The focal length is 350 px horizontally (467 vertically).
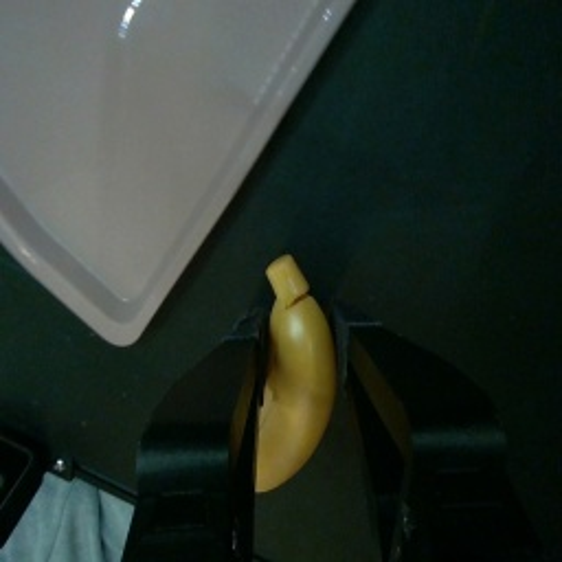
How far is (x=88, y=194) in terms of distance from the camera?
0.535 ft

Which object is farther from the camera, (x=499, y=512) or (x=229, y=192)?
(x=229, y=192)

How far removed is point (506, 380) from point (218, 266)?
0.137 meters

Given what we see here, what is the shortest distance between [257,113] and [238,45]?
2.0 centimetres

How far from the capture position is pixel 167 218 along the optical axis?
6.26 inches

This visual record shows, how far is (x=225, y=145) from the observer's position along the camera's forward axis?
14.4cm

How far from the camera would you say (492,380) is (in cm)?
15.6

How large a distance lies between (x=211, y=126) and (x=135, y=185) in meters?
0.044

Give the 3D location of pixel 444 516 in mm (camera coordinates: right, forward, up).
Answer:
(32, 67, -35)

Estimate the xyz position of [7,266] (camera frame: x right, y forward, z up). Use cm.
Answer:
(-15.2, 18.8, 0.5)

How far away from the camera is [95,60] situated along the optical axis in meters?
0.144

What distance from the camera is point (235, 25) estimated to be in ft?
0.427

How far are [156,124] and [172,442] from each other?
11.1 cm

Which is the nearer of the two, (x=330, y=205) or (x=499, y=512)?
(x=499, y=512)

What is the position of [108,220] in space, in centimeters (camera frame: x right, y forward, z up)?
(-8.4, 16.5, 2.1)

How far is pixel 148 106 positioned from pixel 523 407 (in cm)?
19.5

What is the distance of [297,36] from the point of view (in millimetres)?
127

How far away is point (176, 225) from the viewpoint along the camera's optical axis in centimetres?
15.9

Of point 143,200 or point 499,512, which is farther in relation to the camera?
point 143,200

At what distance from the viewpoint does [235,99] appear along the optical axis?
138 millimetres

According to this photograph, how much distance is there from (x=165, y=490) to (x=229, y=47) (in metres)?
0.118
